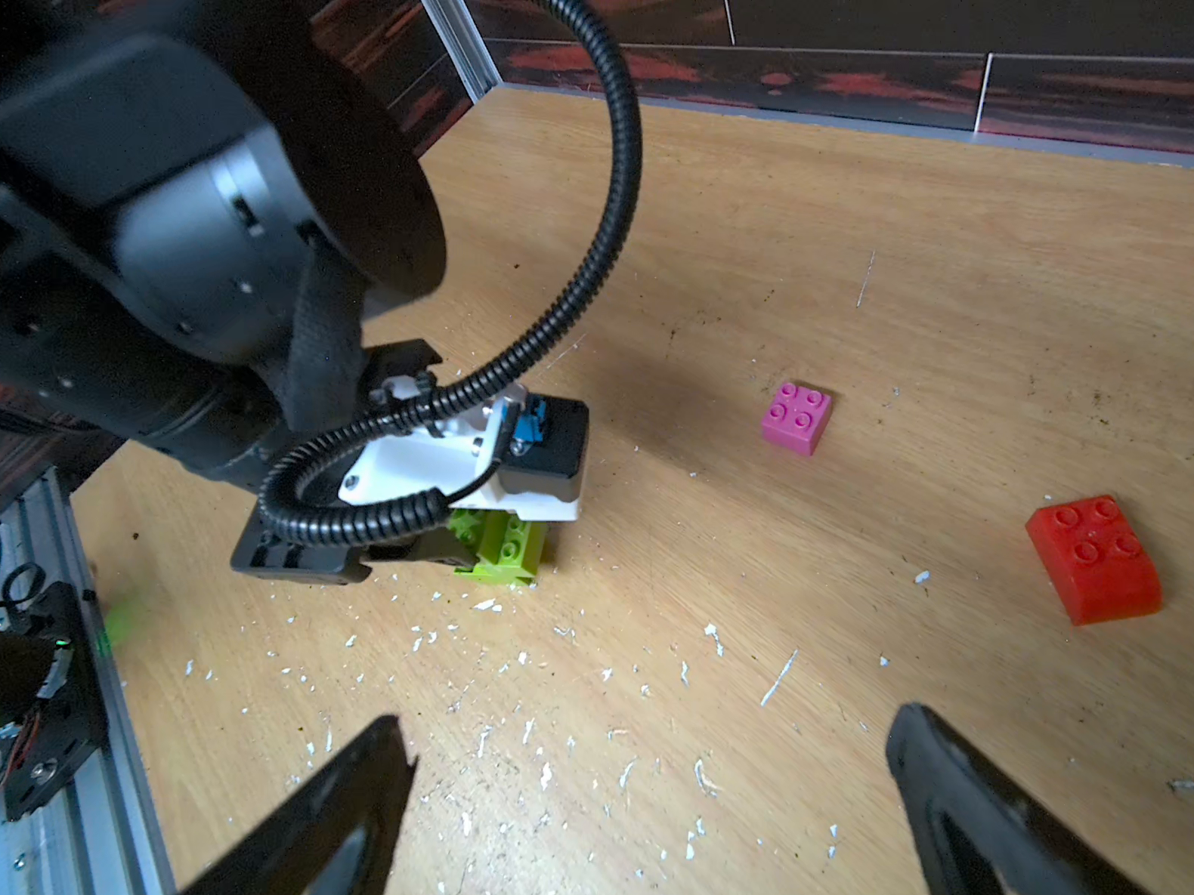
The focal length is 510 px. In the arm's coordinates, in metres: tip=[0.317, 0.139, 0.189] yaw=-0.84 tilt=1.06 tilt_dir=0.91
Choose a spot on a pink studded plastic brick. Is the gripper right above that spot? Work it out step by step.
Pink studded plastic brick: pixel (794, 423)
Where the gripper would land: (750, 776)
Gap right in the image: about 0.046 m
Gap up in the image: about 0.164 m
Image right, in the arm's axes = (cos(yaw), sin(yaw)) = (cos(-0.84), sin(-0.84)) = (0.667, -0.745)
Image up, in the arm's axes = (-sin(yaw), cos(yaw)) = (0.745, 0.667)
Move = gap right * image right + gap up * image up = 0.046 * (0.667, -0.745) + 0.164 * (0.745, 0.667) = (0.153, 0.075) m
New position = tip + move = (0.317, 0.139) + (0.153, 0.075) = (0.470, 0.214) m
Length of the move = sqrt(0.153^2 + 0.075^2) = 0.170 m
Lined up (within 0.02 m)? 0.170 >= 0.02, so no
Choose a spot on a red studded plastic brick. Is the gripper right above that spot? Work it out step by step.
Red studded plastic brick: pixel (1096, 561)
Where the gripper would land: (750, 776)
Gap right in the image: about 0.160 m
Gap up in the image: about 0.075 m
Image right, in the arm's axes = (cos(yaw), sin(yaw)) = (cos(-0.84), sin(-0.84)) = (0.667, -0.745)
Image up, in the arm's axes = (-sin(yaw), cos(yaw)) = (0.745, 0.667)
Move = gap right * image right + gap up * image up = 0.160 * (0.667, -0.745) + 0.075 * (0.745, 0.667) = (0.163, -0.069) m
New position = tip + move = (0.317, 0.139) + (0.163, -0.069) = (0.480, 0.070) m
Length of the move = sqrt(0.163^2 + (-0.069)^2) = 0.177 m
Lined up (within 0.02 m)? 0.177 >= 0.02, so no
